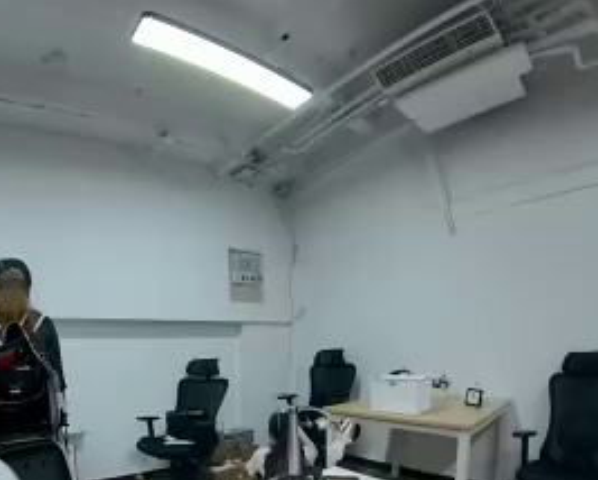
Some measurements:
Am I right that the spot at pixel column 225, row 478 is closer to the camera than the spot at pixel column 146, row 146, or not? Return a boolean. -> true
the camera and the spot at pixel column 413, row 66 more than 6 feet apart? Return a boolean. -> true
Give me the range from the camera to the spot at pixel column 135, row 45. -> 7.2 feet
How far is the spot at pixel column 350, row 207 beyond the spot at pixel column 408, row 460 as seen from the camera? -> 3.4 feet
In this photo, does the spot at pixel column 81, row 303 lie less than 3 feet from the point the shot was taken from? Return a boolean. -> false
